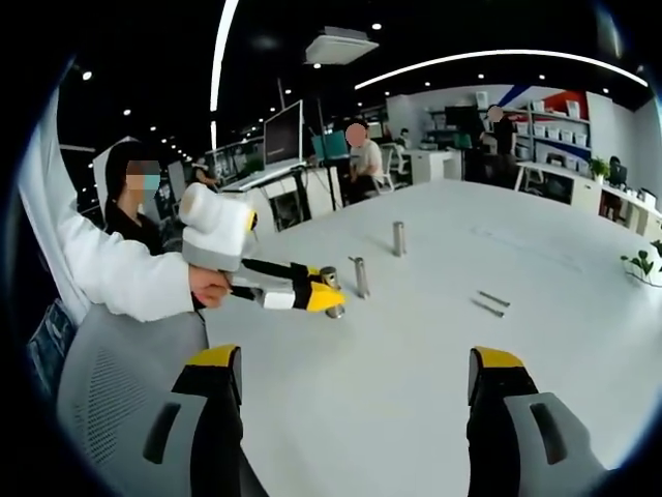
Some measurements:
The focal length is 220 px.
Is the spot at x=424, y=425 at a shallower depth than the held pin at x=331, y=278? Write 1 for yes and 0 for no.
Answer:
1
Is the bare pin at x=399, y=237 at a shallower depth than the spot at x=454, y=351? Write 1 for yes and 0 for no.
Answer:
0
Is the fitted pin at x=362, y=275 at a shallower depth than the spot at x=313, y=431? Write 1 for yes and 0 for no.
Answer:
0
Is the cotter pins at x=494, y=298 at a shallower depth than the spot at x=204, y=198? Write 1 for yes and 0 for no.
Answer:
0
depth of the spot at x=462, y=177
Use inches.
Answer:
141.2 in
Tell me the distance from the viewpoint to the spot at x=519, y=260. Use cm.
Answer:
32.7 cm
